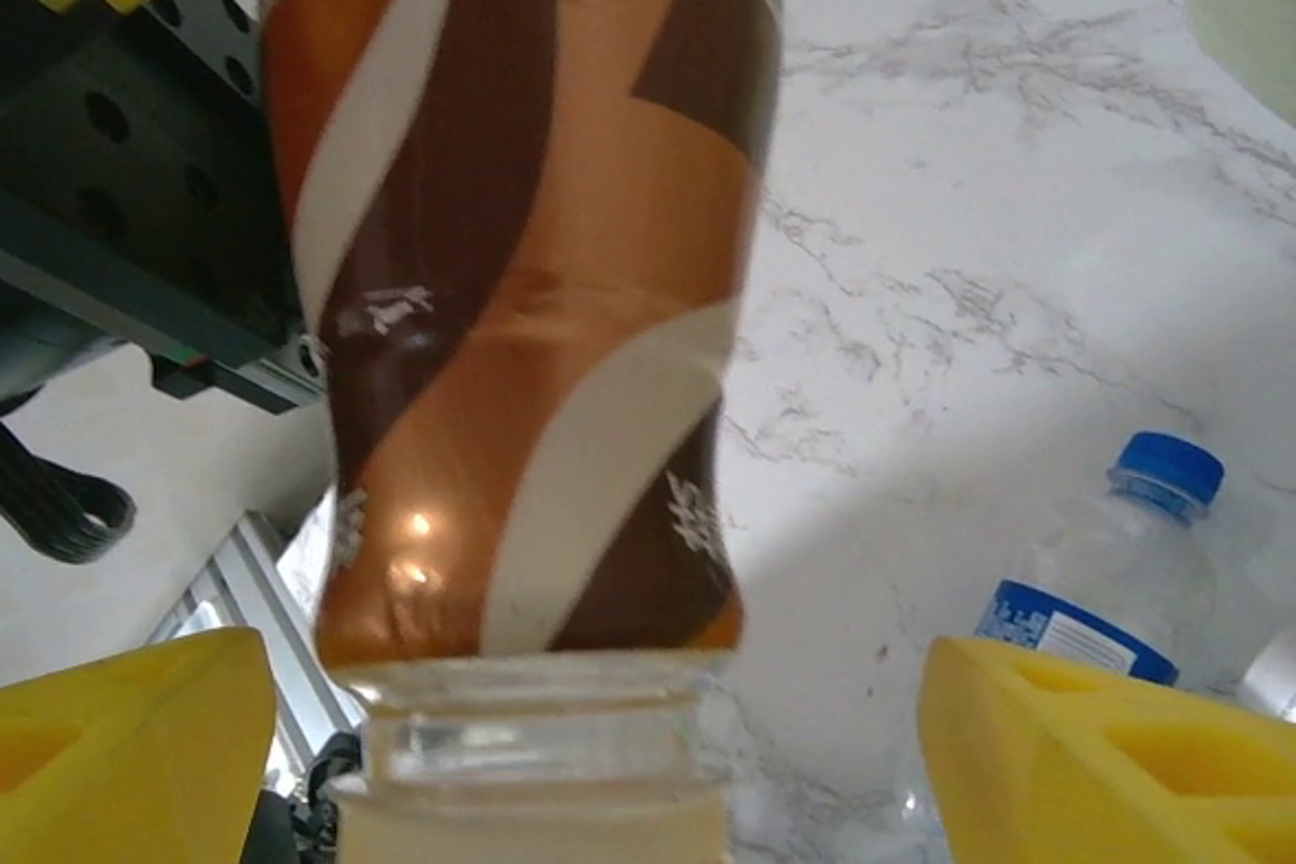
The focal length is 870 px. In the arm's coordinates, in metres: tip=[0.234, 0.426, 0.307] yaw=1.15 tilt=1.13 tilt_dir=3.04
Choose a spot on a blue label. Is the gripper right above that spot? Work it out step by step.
Blue label: pixel (1035, 621)
Spot straight below the gripper: (596, 677)
Gap right in the image ≈ 0.016 m
Gap up in the image ≈ 0.060 m
Image right, in the arm's axes = (cos(yaw), sin(yaw)) = (cos(1.15), sin(1.15)) = (0.408, 0.913)
Image up, in the arm's axes = (-sin(yaw), cos(yaw)) = (-0.913, 0.408)
Move = gap right × image right + gap up × image up = 0.016 × (0.408, 0.913) + 0.060 × (-0.913, 0.408) = (-0.048, 0.039) m
Target = tip + move = (0.234, 0.426) + (-0.048, 0.039) = (0.186, 0.465) m
Length of the move = √((-0.048)² + 0.039²) = 0.062 m
Lined up (within 0.02 m)? 0.062 ≥ 0.02, so no
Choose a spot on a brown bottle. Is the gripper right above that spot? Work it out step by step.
Brown bottle: pixel (520, 1)
Spot straight below the gripper: (596, 677)
Gap right in the image ≈ 0.023 m, ignoring height (the point only appears left of the landing spot because of the viewpoint)
Gap up in the image ≈ 0.044 m
Image right, in the arm's axes = (cos(yaw), sin(yaw)) = (cos(1.15), sin(1.15)) = (0.408, 0.913)
Image up, in the arm's axes = (-sin(yaw), cos(yaw)) = (-0.913, 0.408)
Move = gap right × image right + gap up × image up = 0.023 × (0.408, 0.913) + 0.044 × (-0.913, 0.408) = (-0.031, 0.039) m
Target = tip + move = (0.234, 0.426) + (-0.031, 0.039) = (0.203, 0.465) m
Length of the move = √((-0.031)² + 0.039²) = 0.050 m
Lined up (within 0.02 m)? 0.050 ≥ 0.02, so no
